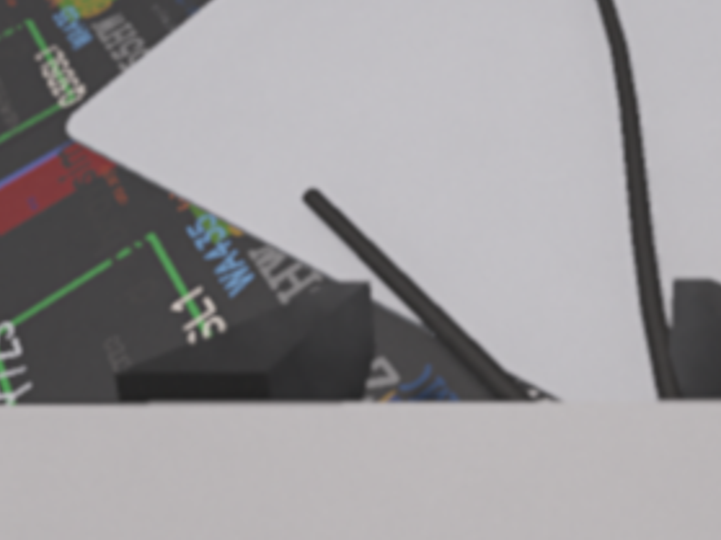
camera depth of the point at (497,357): 16.1 centimeters.
depth of the point at (342,156): 21.5 centimeters.
the point at (109,409) depth: 7.8 centimeters.
the point at (231,179) z distance from camera: 22.4 centimeters.
